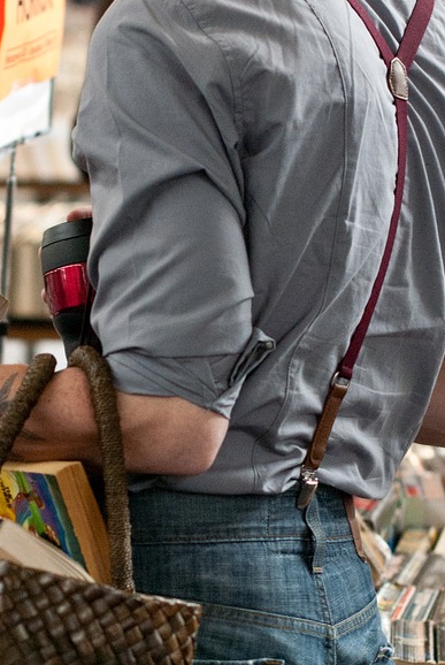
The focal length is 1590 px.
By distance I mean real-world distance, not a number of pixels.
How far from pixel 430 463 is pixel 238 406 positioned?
161cm

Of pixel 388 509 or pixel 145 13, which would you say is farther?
pixel 388 509

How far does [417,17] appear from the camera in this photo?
144 cm

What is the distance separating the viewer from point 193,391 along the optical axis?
50.4 inches

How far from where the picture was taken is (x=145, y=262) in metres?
1.27

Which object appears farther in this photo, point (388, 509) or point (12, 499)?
point (388, 509)

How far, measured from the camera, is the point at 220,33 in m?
1.27

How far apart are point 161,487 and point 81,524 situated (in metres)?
0.08

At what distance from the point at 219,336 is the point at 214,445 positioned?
3.8 inches

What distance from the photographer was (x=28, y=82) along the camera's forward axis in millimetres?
2660

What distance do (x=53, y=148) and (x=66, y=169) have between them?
0.36 ft

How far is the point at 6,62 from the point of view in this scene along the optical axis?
247 cm

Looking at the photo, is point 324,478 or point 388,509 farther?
point 388,509

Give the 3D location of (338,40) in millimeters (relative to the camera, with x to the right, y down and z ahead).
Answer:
(96, -241, 1333)

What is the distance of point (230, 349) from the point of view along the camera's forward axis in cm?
127

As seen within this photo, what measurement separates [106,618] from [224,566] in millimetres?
150

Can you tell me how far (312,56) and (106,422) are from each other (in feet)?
1.12

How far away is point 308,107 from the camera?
4.28 ft

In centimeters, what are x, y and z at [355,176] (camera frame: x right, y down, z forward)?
(11, -13, 134)

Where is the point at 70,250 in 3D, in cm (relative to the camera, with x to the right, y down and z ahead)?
(-14, -7, 142)

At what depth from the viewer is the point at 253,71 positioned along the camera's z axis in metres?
1.27
